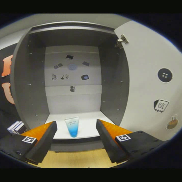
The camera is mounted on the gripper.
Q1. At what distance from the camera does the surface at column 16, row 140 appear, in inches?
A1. 1.8 in

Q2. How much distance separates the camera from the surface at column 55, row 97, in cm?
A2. 49.3 cm

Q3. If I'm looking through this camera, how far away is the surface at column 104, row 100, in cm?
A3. 52.4 cm

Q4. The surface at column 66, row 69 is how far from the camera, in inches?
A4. 19.0 in

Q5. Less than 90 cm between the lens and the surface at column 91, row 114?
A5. yes

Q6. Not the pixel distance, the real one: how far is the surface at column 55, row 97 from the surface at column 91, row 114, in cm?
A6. 27.4 cm

